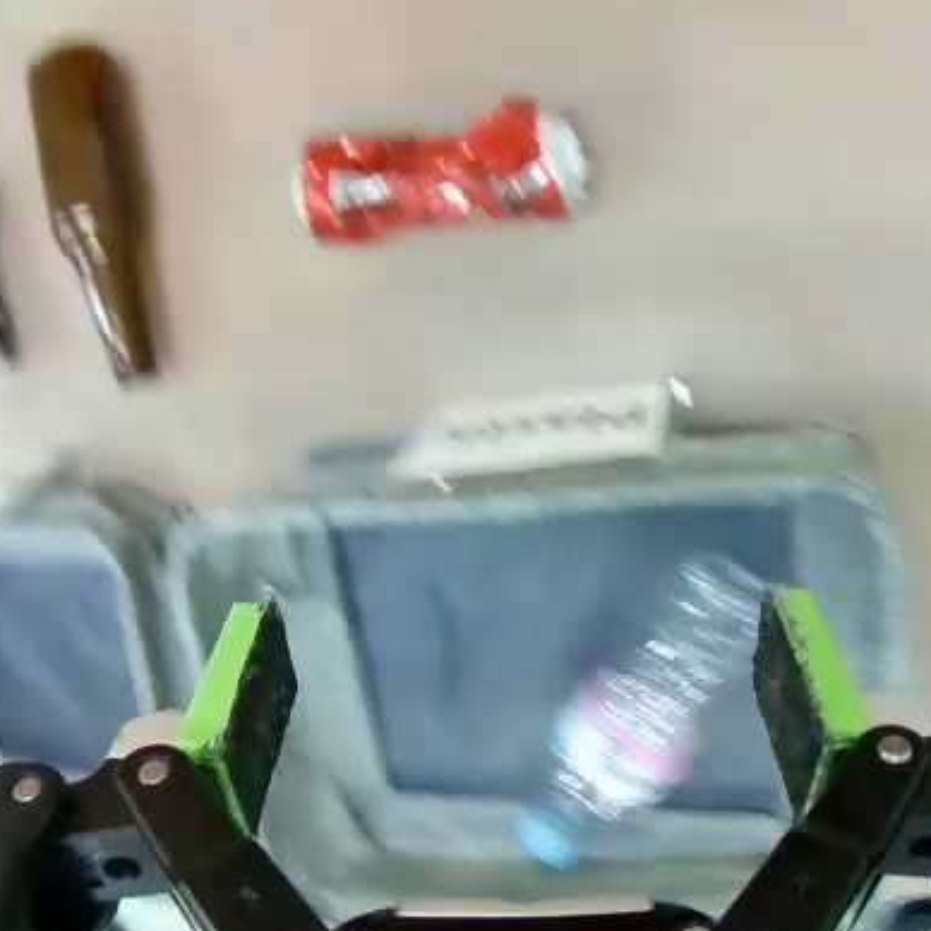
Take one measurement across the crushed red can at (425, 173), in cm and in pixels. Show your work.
Physical size ≈ 12.8 cm
Edges: (295, 190), (583, 154)
Size in the image = √((583 − 295)² + (190 − 154)²) = 290 px
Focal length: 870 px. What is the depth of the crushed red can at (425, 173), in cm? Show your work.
Distance from the camera = focal length × physical size / size in the image = 870 × 12.8 / 290 = 38.4 cm
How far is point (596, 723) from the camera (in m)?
0.395
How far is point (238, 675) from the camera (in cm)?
11.5
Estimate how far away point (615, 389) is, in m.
0.383
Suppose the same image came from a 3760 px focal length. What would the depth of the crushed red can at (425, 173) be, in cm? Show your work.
Distance from the camera = focal length × physical size / size in the image = 3760 × 12.8 / 290 = 166.0 cm
